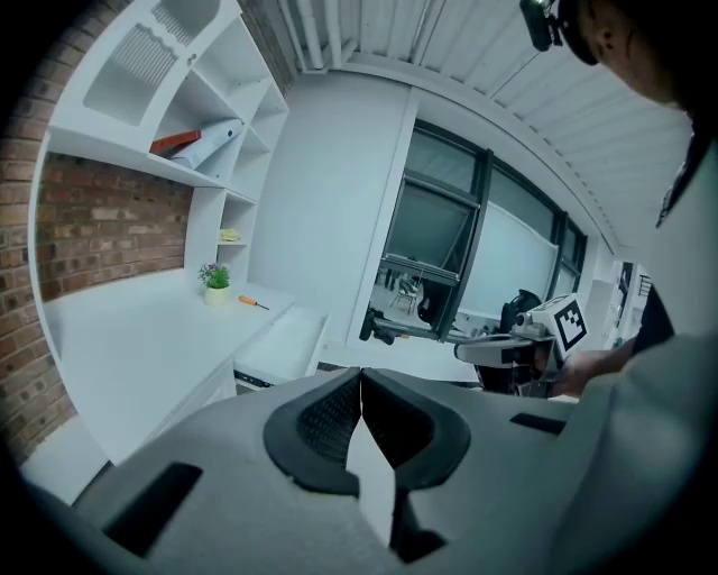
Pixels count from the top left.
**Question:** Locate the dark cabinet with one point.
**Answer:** I can't spot any dark cabinet.

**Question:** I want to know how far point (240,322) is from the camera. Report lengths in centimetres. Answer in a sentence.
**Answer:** The distance from the camera to point (240,322) is 55.2 cm.

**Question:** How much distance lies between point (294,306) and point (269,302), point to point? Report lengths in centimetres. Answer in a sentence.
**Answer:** The straight-line distance between point (294,306) and point (269,302) is 18.6 cm.

